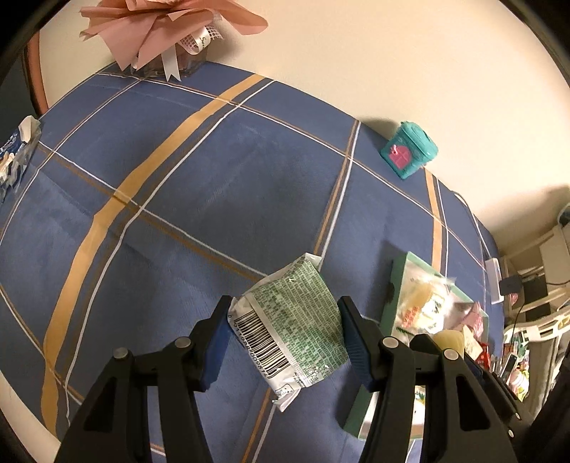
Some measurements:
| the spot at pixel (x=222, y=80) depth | 319 mm |
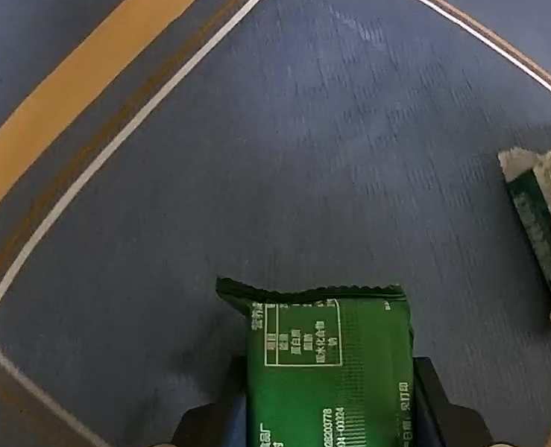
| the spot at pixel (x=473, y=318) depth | 143 mm |
